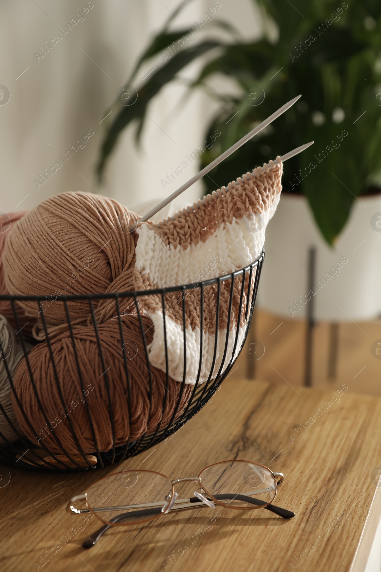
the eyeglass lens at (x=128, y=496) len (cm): 5.5
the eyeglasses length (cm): 14.1
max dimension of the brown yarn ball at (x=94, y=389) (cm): 10.7
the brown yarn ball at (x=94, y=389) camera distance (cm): 44.9
